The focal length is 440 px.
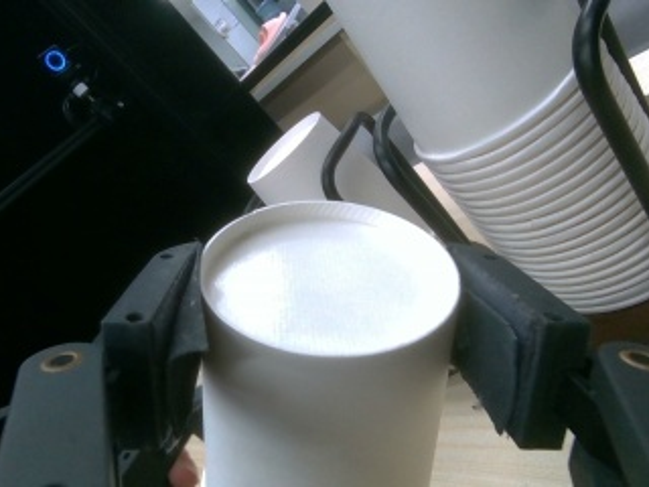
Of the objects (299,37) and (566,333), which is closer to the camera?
(566,333)

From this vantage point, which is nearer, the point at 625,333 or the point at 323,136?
the point at 625,333

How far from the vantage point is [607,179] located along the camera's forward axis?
0.551 feet

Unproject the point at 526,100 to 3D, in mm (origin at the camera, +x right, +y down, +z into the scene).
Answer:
(67, -48, 154)

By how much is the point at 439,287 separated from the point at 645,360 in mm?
33

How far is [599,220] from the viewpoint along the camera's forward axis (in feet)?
0.569

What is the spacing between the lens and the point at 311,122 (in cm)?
22.7

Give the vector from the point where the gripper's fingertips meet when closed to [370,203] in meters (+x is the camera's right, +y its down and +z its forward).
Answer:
(0.025, -0.027, 0.117)

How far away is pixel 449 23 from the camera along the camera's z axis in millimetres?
145

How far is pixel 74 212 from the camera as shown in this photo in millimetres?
1422

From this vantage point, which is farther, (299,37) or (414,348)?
(299,37)

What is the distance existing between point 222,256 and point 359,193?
0.469 feet

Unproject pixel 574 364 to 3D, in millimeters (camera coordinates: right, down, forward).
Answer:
(39, 19, 73)

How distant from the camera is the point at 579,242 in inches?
7.04

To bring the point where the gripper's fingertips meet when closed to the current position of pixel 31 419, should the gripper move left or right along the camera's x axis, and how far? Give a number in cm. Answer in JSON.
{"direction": "left", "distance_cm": 3.4}

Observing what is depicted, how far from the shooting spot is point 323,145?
0.220 metres

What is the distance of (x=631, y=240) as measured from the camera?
0.179 metres

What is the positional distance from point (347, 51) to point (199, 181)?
744 millimetres

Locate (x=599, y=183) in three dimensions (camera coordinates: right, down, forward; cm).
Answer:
(9.8, -2.2, 16.7)

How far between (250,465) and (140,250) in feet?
5.202

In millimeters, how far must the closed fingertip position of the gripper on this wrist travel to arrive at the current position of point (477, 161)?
86

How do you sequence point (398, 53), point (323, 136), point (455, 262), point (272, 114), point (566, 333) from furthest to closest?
point (272, 114) > point (323, 136) > point (398, 53) > point (455, 262) > point (566, 333)

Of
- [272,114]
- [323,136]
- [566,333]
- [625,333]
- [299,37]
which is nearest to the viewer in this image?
[566,333]

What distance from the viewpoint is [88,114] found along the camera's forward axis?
1426mm

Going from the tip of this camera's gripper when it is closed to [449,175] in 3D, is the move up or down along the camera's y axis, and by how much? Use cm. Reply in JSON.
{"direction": "up", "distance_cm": 3.4}

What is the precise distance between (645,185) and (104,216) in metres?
1.591
